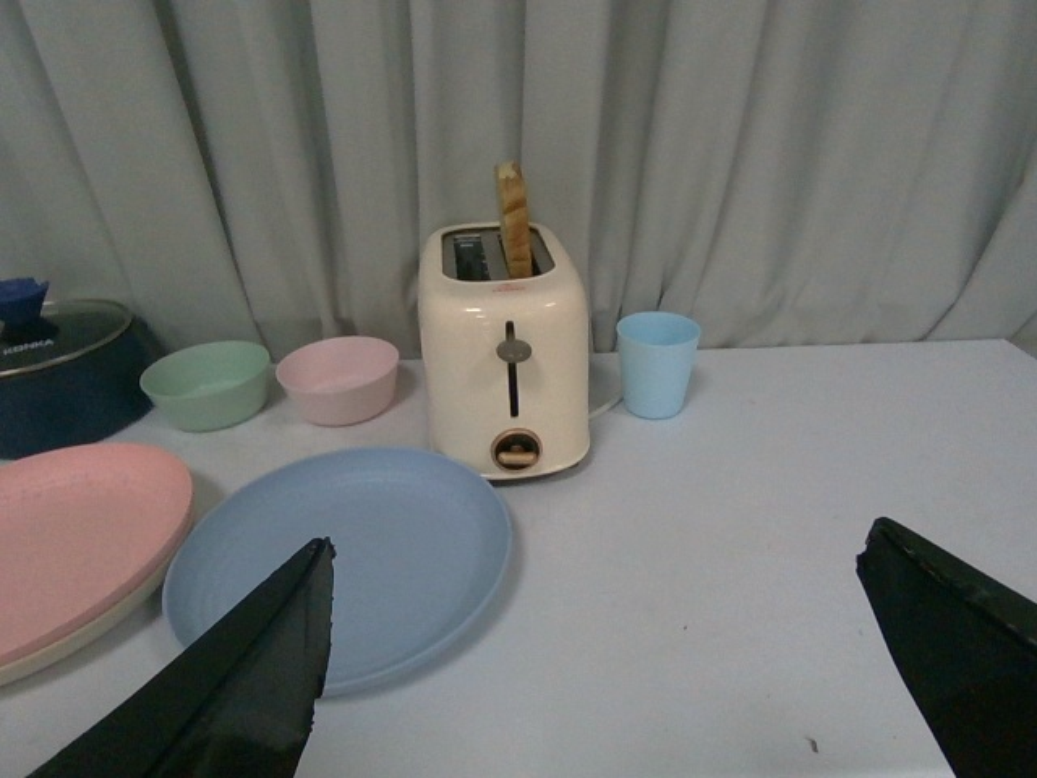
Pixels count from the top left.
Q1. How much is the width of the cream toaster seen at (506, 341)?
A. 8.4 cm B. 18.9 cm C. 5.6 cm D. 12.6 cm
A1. D. 12.6 cm

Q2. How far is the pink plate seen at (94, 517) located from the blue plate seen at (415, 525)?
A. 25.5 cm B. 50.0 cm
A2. A. 25.5 cm

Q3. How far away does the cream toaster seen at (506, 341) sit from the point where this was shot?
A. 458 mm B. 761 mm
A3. A. 458 mm

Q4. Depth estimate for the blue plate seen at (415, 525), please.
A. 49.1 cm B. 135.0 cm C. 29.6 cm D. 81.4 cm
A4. A. 49.1 cm

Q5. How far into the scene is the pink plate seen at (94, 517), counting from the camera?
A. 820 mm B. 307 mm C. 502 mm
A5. C. 502 mm

